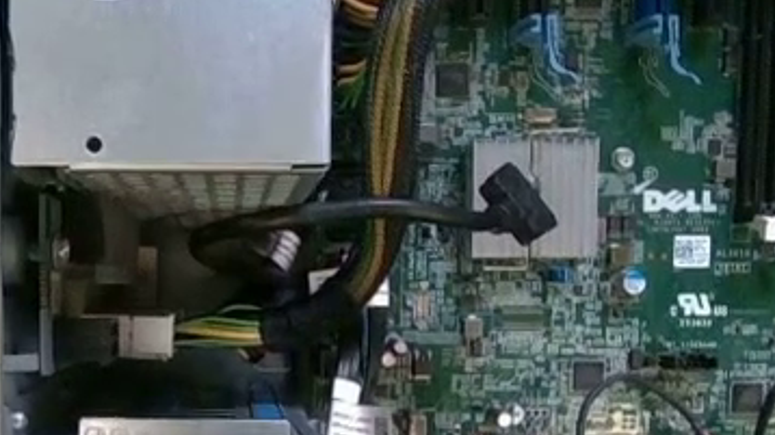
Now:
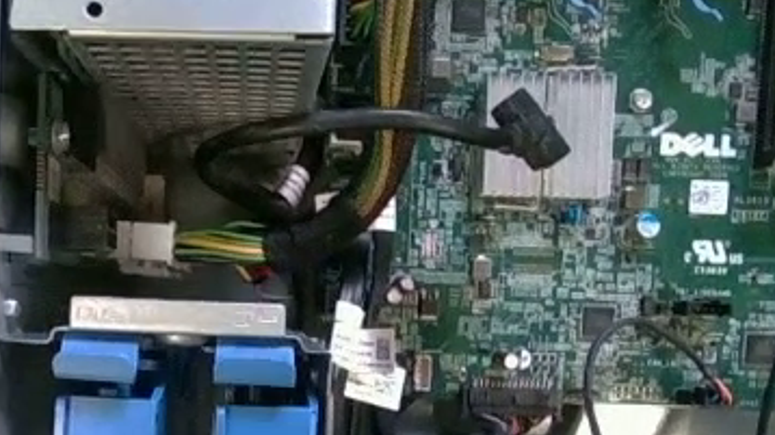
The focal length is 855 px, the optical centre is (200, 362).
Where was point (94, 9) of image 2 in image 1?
[93, 145]
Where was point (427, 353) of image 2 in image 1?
[422, 413]
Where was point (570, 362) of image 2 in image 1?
[562, 416]
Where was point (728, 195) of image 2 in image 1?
[710, 249]
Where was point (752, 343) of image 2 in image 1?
[738, 392]
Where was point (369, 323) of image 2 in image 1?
[366, 398]
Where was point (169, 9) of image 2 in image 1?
[168, 143]
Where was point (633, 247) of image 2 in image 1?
[619, 302]
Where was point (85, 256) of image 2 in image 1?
[88, 361]
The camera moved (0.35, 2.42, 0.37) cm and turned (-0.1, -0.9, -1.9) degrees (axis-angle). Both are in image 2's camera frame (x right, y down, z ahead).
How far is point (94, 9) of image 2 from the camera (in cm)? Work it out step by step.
Match in image 1: (93, 145)
Lens distortion: small
With the camera's turn undone = (93, 145) rotated by (0.1, 0.9, 1.9) degrees = (114, 141)
Shift in y = 141 - 9 = 132 px
Pixels from centre = 141 - 362 = -221 px
Depth = (focal length * move down - pixels from centre * move ahead) / shift = (855 * 2.42 - (-221) * 0.37) / 132 = (2069.1 - (-81.77)) / 132 = 2150.87 / 132 = 16.3 cm
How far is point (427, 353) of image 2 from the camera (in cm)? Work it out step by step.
Match in image 1: (422, 413)
Lens distortion: small
With the camera's turn undone = (422, 413) rotated by (0.1, 0.9, 1.9) degrees = (435, 419)
Shift in y = 419 - 353 = 66 px
Pixels from centre = 419 - 362 = 57 px
Depth = (focal length * move down - pixels from centre * move ahead) / shift = (855 * 2.42 - 57 * 0.37) / 66 = (2069.1 - 21.09) / 66 = 2048.01 / 66 = 31.0 cm
